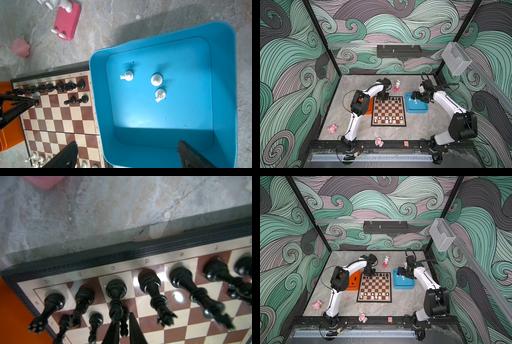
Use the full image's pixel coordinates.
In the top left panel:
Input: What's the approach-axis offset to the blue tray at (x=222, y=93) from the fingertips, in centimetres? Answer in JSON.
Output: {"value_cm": 5.4}
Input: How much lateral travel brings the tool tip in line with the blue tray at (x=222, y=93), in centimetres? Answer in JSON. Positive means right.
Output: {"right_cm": 12.7}
